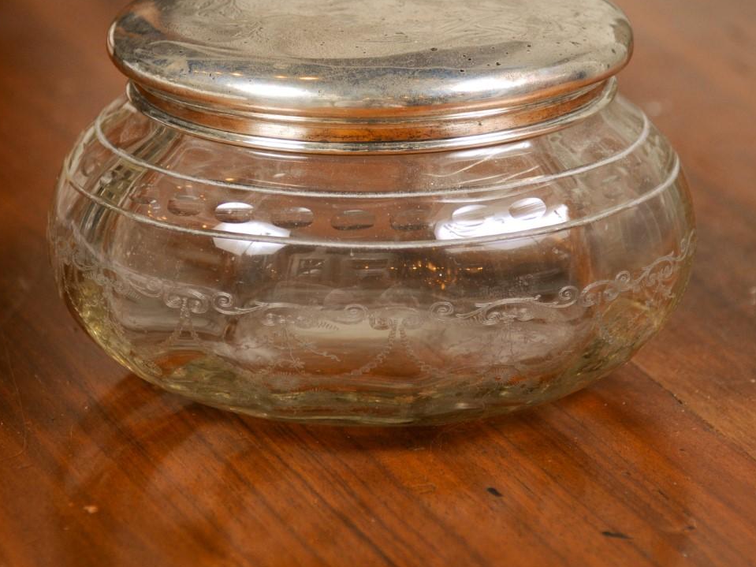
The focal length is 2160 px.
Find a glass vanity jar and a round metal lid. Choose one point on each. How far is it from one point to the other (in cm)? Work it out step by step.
Glass vanity jar: at (373, 193), depth ≈ 40.0 cm
Round metal lid: at (368, 54), depth ≈ 39.5 cm
Difference across the image ≈ 2.6 cm
Depth difference = 40.0 − 39.5 = 0.5 cm
Straight-line distance = √(difference across the image² + depth difference²) = √(2.6² + 0.5²) = 2.6 cm
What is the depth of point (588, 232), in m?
0.413
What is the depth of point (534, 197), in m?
0.409
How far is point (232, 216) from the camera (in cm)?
40.6
